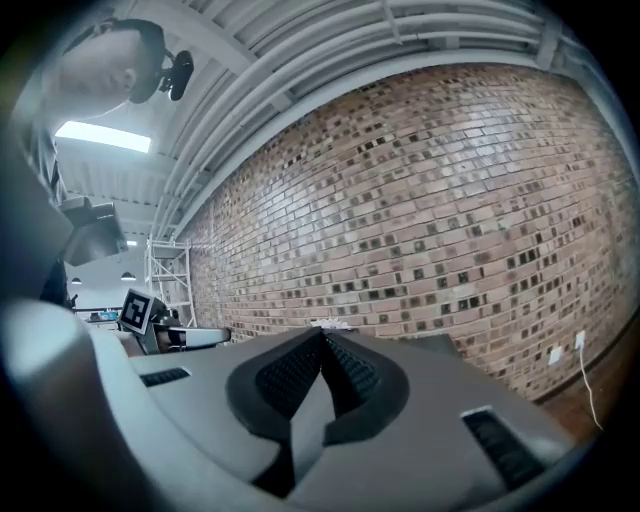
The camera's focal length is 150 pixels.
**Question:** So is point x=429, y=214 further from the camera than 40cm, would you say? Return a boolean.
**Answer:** True

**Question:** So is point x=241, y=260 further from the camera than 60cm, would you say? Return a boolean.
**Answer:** True

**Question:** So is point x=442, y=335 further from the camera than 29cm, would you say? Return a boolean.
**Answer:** True

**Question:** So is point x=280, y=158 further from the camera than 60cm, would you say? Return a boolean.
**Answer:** True

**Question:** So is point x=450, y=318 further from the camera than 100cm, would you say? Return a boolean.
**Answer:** False

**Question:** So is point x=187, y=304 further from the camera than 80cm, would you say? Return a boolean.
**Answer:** True

